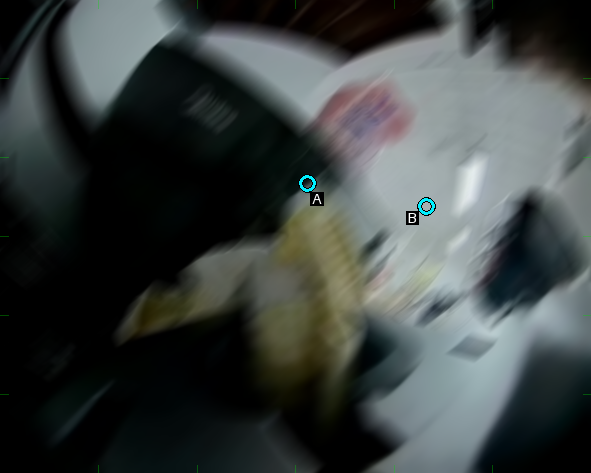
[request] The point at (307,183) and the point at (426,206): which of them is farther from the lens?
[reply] the point at (426,206)
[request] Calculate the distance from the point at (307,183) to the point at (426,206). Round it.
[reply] 175 in
